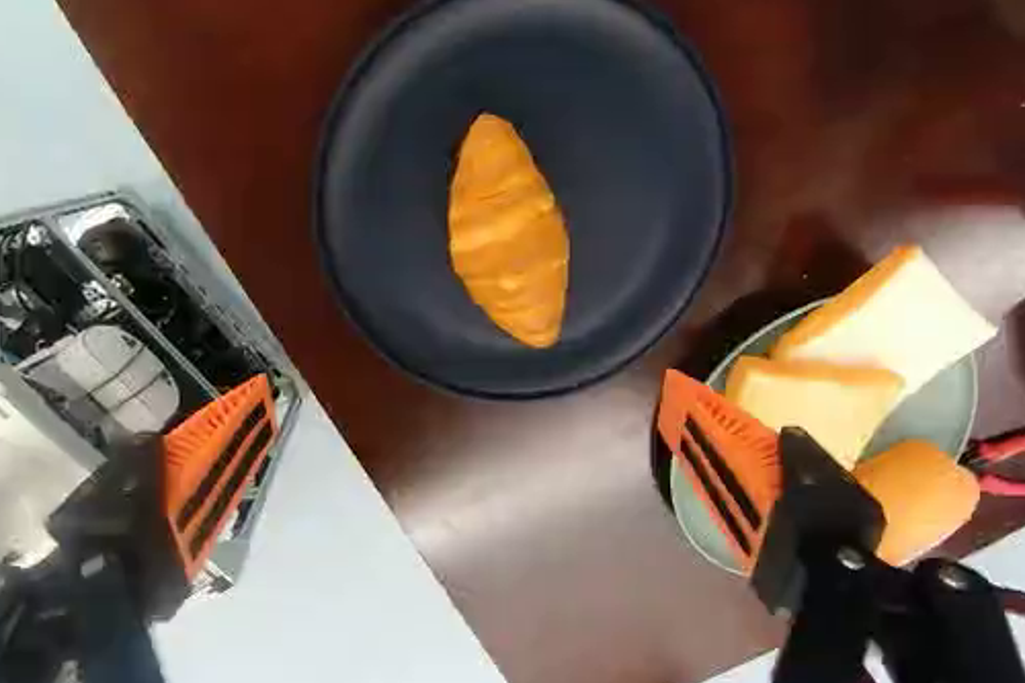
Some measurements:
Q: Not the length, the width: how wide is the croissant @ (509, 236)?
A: 6.6 cm
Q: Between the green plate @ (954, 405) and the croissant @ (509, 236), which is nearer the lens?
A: the croissant
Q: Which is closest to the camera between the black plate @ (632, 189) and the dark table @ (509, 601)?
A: the black plate
